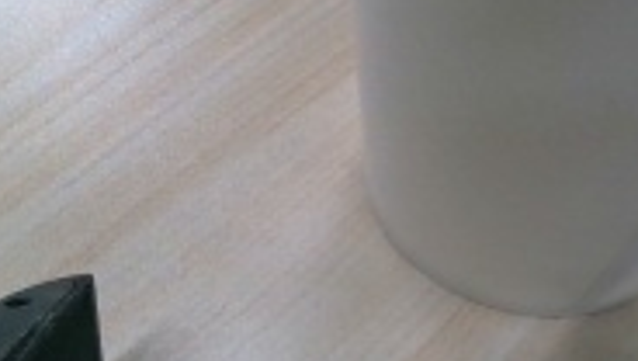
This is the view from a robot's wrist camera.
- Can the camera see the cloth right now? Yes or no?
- No
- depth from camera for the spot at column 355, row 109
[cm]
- ~13.3 centimetres
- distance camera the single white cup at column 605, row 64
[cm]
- ~7.0 centimetres
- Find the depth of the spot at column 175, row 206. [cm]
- ~12.1 centimetres
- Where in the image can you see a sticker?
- Not in this picture
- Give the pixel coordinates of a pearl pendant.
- Not in this picture
